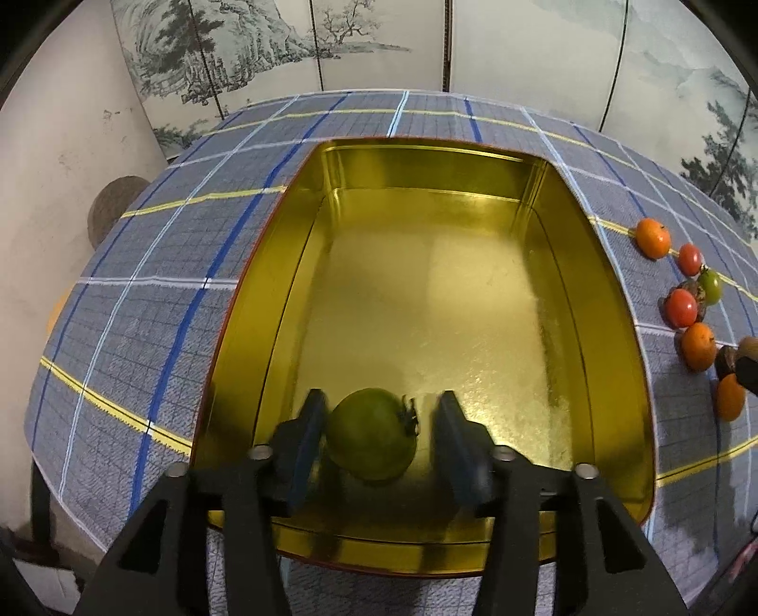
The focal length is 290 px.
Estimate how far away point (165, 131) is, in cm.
93.1
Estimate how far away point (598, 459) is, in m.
0.103
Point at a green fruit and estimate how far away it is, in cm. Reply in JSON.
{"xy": [372, 434], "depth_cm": 9.9}
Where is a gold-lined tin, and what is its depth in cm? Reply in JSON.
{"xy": [597, 266], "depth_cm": 12.2}
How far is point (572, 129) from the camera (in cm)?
33.2
